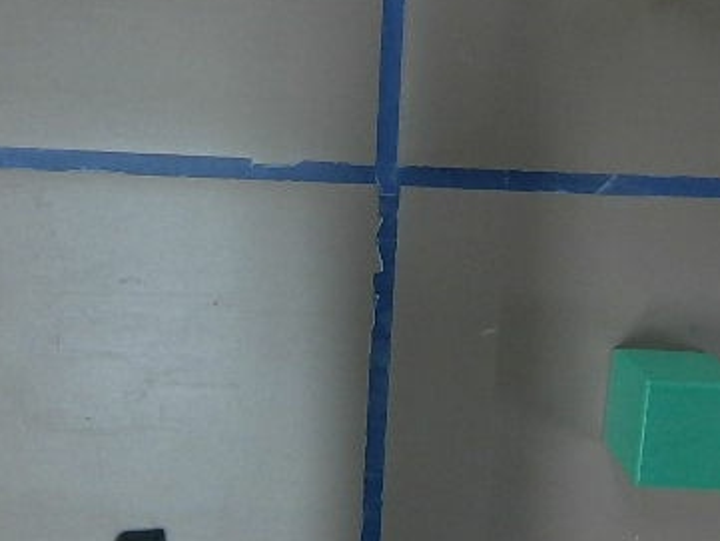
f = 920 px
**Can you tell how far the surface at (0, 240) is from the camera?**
Looks like 430mm.

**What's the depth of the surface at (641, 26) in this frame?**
Somewhere near 416mm.

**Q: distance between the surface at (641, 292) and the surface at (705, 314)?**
The distance is about 34mm.

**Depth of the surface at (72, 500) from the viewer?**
Around 462mm.

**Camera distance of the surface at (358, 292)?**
441mm from the camera.

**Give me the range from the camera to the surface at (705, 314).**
Roughly 449mm from the viewpoint.

